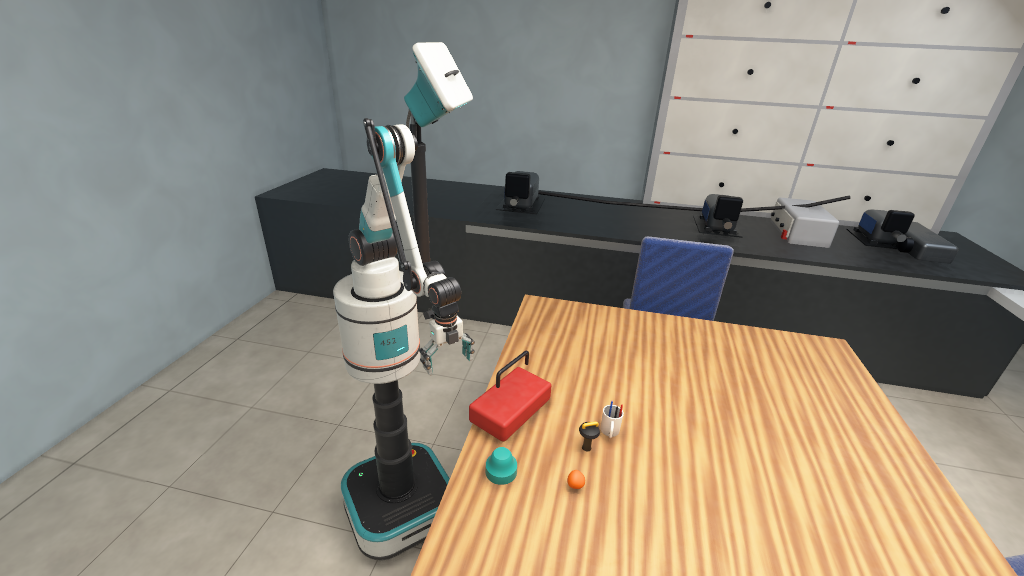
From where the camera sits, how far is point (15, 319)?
7.643 ft

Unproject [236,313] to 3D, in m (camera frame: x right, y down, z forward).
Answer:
(-2.240, 0.207, 3.781)

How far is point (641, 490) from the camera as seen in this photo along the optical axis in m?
1.556

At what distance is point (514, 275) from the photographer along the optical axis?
3611 millimetres

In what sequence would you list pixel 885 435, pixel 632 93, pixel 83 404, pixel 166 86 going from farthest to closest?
pixel 632 93 → pixel 166 86 → pixel 83 404 → pixel 885 435

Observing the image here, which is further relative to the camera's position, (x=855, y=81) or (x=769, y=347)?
(x=855, y=81)

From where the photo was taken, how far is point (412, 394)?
3065 millimetres

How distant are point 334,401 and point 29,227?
1.769 m

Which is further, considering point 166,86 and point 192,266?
point 192,266

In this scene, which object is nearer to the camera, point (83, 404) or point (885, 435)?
point (885, 435)

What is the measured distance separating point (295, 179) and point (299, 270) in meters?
0.882

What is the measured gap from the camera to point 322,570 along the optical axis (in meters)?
2.046

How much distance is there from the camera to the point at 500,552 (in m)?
1.350

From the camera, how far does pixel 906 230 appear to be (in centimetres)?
324.1

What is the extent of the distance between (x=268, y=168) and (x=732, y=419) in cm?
389.0

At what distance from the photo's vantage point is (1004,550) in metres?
2.257

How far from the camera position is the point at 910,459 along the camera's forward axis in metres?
1.722

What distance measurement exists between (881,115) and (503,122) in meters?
2.965

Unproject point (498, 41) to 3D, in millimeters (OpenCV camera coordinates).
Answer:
(-119, -2179, 4110)

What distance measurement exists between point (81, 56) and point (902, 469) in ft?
13.801

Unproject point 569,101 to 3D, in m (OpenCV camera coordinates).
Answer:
(0.521, -1.689, 4.210)

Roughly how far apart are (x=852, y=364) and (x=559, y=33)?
130.83 inches

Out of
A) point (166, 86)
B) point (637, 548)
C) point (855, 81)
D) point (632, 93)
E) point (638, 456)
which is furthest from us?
point (632, 93)
